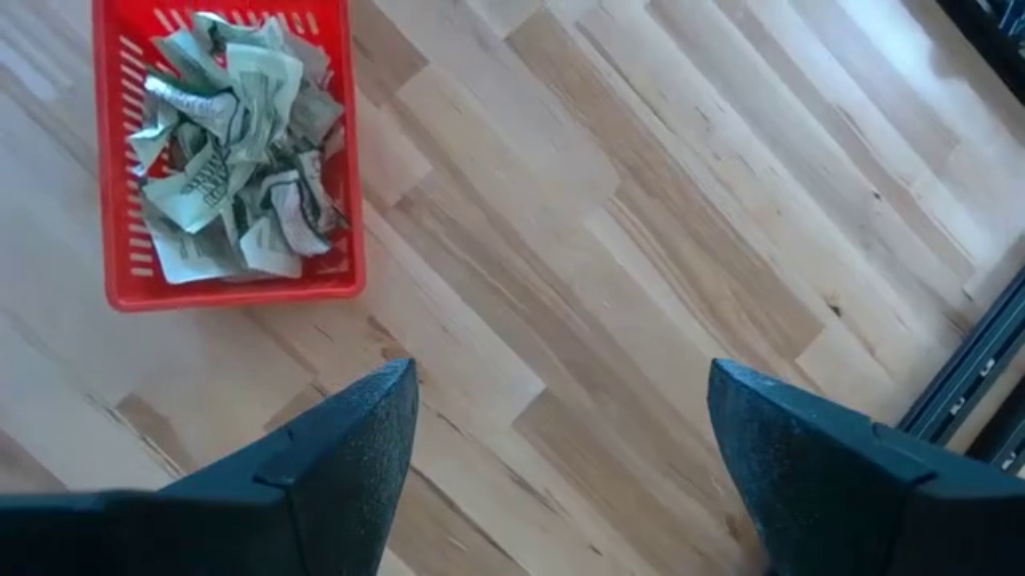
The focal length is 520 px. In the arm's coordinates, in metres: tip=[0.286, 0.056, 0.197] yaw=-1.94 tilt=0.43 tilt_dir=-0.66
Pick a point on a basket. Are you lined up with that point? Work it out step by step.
Basket: at (225, 160)
Spot straight below the gripper: (492, 340)
Gap right in the picture ≈ -0.140 m
Gap up in the picture ≈ 0.093 m
Picture right, in the arm's axes = (cos(yaw), sin(yaw)) = (cos(-1.94), sin(-1.94)) = (-0.361, -0.933)
Picture up, in the arm's axes = (-sin(yaw), cos(yaw)) = (0.933, -0.361)
Move = gap right · picture right + gap up · picture up = -0.140 · (-0.361, -0.933) + 0.093 · (0.933, -0.361) = (0.137, 0.097) m
New position = tip + move = (0.286, 0.056) + (0.137, 0.097) = (0.423, 0.153) m
Length of the move = √(0.137² + 0.097²) = 0.168 m
Lined up (within 0.02 m)? 0.168 ≥ 0.02, so no
